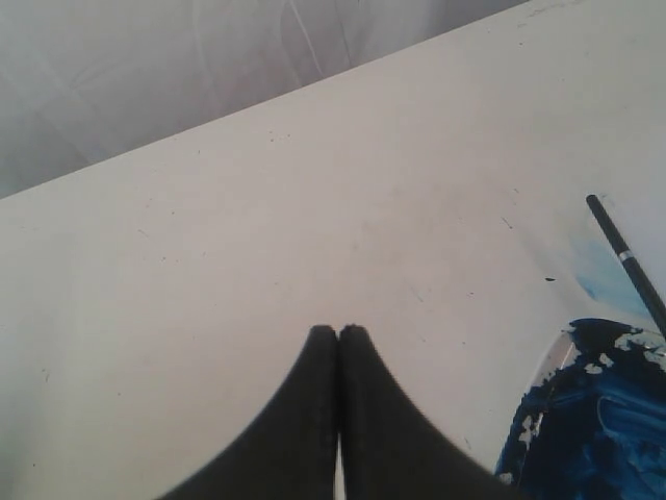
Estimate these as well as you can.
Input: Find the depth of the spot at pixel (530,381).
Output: 35.5 centimeters.
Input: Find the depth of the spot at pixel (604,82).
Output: 53.8 centimeters.
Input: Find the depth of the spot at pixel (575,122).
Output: 51.4 centimeters.
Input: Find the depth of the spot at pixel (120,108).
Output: 73.3 centimeters.
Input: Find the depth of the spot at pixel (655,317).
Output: 35.3 centimeters.
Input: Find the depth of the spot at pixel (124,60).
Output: 68.4 centimeters.
